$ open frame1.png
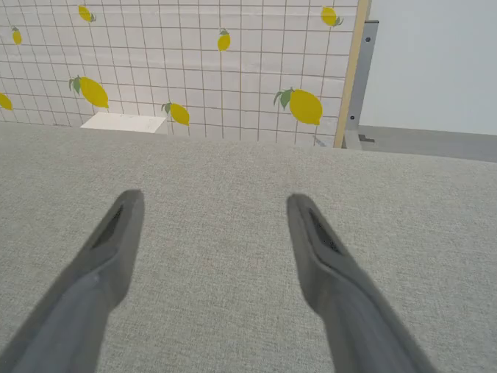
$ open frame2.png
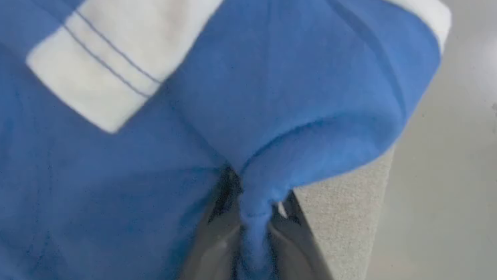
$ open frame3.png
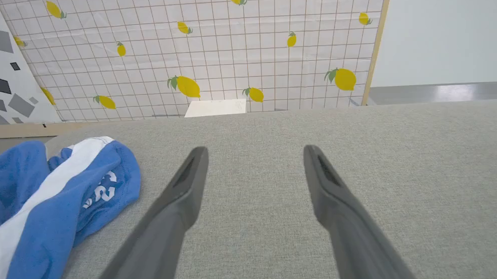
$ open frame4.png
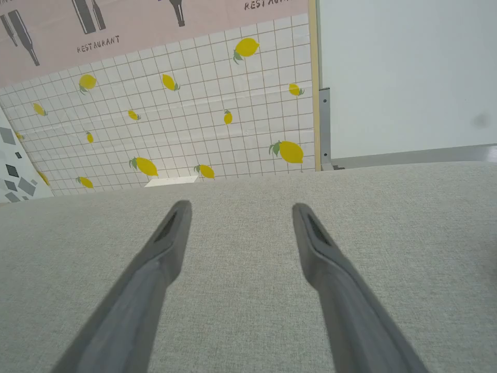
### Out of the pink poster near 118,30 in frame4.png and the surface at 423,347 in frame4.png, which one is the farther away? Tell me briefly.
The pink poster near 118,30 in frame4.png, by depth.

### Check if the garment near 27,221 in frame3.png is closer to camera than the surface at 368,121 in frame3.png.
Yes.

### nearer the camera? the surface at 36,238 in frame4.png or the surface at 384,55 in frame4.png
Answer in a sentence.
The nearer one is the surface at 36,238 in frame4.png.

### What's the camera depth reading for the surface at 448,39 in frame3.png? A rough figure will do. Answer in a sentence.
The surface at 448,39 in frame3.png sits about 39 inches away.

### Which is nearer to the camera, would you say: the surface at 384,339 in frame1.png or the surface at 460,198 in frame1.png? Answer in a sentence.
The surface at 384,339 in frame1.png is nearer.

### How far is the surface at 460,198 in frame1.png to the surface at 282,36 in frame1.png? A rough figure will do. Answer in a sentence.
They're about 23 inches apart.

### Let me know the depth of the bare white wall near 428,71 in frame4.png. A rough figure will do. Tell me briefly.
Approximately 35 inches.

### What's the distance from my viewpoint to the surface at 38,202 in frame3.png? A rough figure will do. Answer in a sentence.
The depth is 9 inches.

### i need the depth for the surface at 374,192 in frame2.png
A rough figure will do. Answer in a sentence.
I'd estimate 10 inches.

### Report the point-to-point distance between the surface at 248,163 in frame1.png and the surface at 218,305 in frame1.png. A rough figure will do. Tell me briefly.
About 7 inches.

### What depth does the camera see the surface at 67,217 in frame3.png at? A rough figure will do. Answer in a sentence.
I'd say 9 inches.

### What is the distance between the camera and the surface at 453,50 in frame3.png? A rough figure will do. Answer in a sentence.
Its depth is about 40 inches.

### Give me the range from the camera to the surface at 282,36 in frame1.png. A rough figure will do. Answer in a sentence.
I'd say 32 inches.

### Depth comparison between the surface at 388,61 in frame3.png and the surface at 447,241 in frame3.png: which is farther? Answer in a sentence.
That would be the surface at 388,61 in frame3.png.

